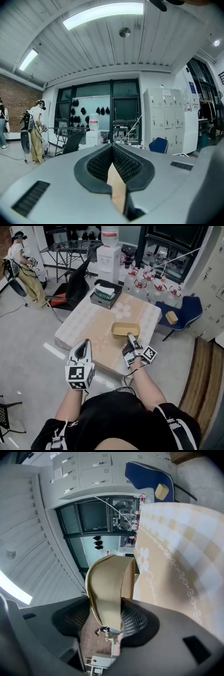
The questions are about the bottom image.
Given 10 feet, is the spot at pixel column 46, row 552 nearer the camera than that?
Yes
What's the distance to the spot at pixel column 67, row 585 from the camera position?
10.0 feet
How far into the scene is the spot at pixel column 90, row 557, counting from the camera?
9.8 feet
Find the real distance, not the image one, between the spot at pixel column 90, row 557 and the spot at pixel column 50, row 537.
6.1 feet
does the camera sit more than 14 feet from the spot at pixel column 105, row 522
No
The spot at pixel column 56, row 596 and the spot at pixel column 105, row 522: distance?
11.9 feet
